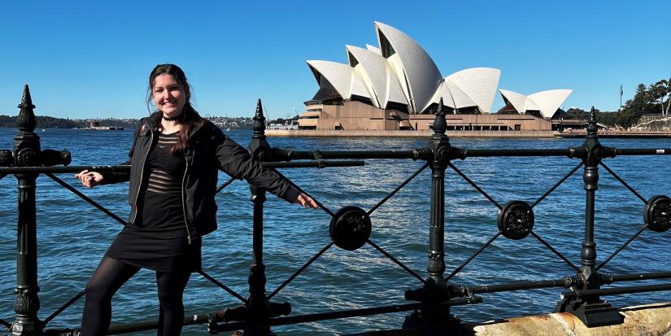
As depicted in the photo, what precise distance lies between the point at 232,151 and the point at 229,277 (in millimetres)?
5966

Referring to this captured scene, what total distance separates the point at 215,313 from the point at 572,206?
13.6 m

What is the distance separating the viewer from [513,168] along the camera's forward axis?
27.3 m

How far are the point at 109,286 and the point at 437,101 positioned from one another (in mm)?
75775

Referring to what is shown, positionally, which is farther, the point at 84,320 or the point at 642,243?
the point at 642,243

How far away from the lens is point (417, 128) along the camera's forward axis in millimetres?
75875

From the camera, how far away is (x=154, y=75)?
2090mm

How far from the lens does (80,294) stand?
2457 millimetres

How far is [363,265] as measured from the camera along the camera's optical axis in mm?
8102

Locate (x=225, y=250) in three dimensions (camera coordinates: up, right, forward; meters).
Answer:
(-1.43, -1.89, 9.05)

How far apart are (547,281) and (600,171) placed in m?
26.4

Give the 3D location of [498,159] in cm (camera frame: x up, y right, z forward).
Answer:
(53, 1070, 3453)

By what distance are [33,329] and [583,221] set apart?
38.7ft

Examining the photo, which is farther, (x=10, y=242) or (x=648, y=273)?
(x=10, y=242)

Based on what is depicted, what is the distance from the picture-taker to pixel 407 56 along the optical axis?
6844 cm

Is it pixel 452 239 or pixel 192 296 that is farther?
pixel 452 239

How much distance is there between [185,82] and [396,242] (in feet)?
26.6

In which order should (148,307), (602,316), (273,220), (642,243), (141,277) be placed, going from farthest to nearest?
(273,220), (642,243), (141,277), (148,307), (602,316)

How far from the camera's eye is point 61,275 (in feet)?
25.1

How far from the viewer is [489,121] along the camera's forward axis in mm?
79062

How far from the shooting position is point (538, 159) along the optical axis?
119ft

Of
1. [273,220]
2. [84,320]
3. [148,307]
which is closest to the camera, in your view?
[84,320]

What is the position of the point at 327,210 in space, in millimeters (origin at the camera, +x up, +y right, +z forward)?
(-212, -41, 2633)
